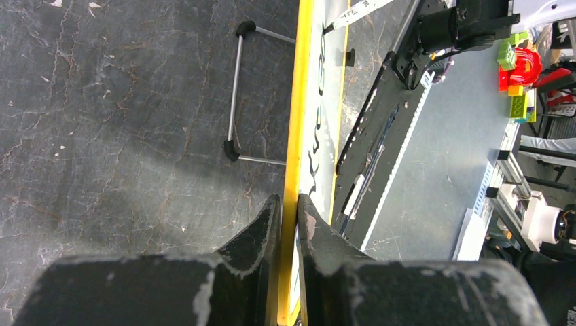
Prompt: Which is nearer in depth, the spot at (x=89, y=193) or the spot at (x=225, y=44)?
Response: The spot at (x=89, y=193)

Prompt: please estimate depth for the spot at (x=443, y=237)
Measure in centimetres. Don't use digits.
Response: Sixty-five centimetres

Prompt: Estimate the camera's range to the spot at (x=264, y=195). Measure in centimetres. Don't use digits.
Response: Thirty-seven centimetres

Prompt: What's the distance to the spot at (x=54, y=134) from the camera position in centimetres? Don't use digits.
Response: Twenty-four centimetres

Prompt: Guess how far the spot at (x=84, y=203) is from the lens. Measure in centimetres. Don't use digits.
Response: Twenty-six centimetres

Prompt: Distance from camera to the spot at (x=67, y=116): does it exceed 13 centimetres?
Response: Yes

